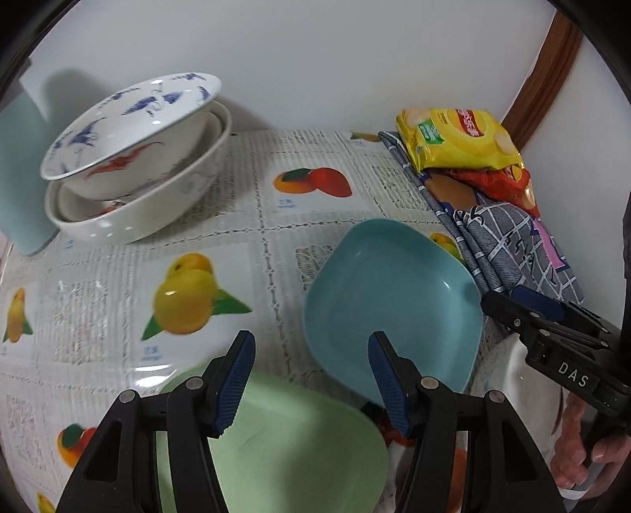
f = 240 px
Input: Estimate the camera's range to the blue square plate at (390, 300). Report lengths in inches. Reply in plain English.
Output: The camera sees the blue square plate at (390, 300) at a depth of 7.4 in.
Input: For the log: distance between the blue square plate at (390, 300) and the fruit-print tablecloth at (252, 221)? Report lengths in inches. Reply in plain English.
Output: The direct distance between the blue square plate at (390, 300) and the fruit-print tablecloth at (252, 221) works out to 5.3 in.
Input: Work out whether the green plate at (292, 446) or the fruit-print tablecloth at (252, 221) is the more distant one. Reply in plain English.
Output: As for the green plate at (292, 446) and the fruit-print tablecloth at (252, 221), the farther away is the fruit-print tablecloth.
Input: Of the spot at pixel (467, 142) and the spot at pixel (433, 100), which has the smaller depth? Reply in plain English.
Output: Comparing the spot at pixel (467, 142) and the spot at pixel (433, 100), the smaller distance from the camera belongs to the spot at pixel (467, 142).
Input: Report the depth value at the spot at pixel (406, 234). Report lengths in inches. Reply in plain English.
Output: The spot at pixel (406, 234) is at a depth of 7.7 in.
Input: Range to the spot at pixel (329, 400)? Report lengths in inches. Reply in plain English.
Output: Looking through the camera, the spot at pixel (329, 400) is about 4.6 in away.
